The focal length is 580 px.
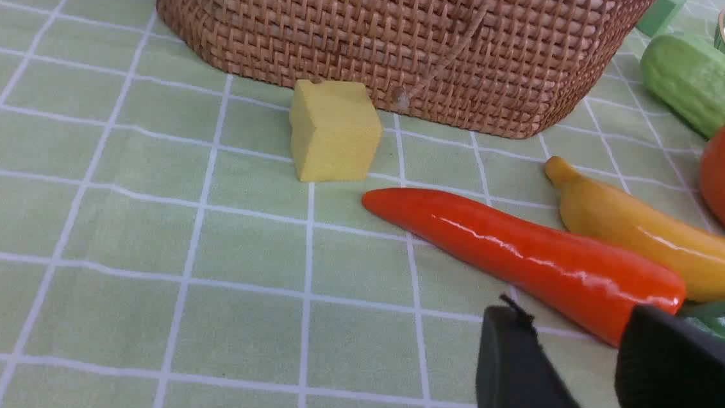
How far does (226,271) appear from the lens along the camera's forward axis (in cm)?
23.0

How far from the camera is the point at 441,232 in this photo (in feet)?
0.828

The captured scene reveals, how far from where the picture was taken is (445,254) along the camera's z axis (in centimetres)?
27.2

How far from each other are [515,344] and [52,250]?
18.0cm

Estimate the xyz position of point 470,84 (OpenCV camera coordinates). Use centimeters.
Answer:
(5.6, -6.2, 29.9)

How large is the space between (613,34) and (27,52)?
0.289 m

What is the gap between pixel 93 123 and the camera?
0.261m

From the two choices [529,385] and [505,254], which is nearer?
[529,385]

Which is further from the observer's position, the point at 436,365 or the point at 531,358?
the point at 436,365

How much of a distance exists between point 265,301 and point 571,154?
206mm

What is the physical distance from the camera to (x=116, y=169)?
0.247 metres

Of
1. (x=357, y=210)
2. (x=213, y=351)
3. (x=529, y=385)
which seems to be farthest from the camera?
(x=357, y=210)

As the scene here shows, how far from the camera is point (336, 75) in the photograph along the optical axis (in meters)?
0.299

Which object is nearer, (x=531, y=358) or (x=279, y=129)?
(x=531, y=358)

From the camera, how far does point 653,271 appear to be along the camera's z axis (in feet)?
0.792

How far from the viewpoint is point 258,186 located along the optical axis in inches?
10.42

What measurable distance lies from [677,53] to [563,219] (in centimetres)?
19.7

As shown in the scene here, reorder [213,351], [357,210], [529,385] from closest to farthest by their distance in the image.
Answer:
[529,385], [213,351], [357,210]

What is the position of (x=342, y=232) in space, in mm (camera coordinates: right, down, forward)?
(-9, 13, 265)

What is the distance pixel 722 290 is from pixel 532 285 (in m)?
0.091

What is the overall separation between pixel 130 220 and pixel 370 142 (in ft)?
0.349

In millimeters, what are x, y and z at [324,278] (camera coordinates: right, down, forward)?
(-16, 31, 243)

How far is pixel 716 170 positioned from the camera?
0.329 metres
